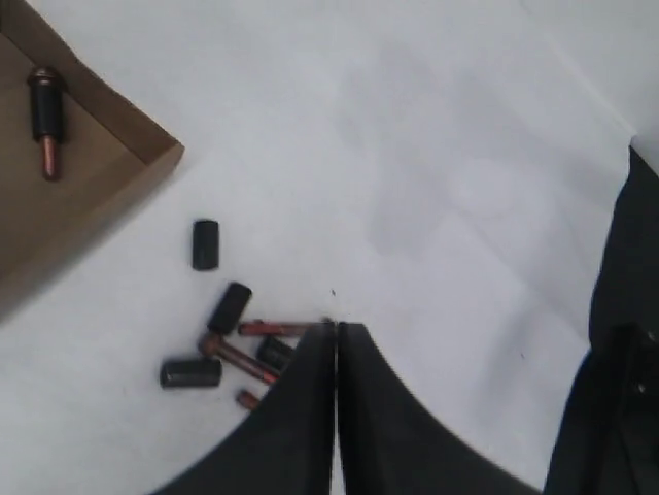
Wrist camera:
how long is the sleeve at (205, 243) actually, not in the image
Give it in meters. 0.036 m
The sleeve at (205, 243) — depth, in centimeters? 33.7 cm
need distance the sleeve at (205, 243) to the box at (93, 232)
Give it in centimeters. 6.9 cm
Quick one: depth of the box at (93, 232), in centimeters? 29.4 cm
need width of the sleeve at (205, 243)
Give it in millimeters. 17 mm
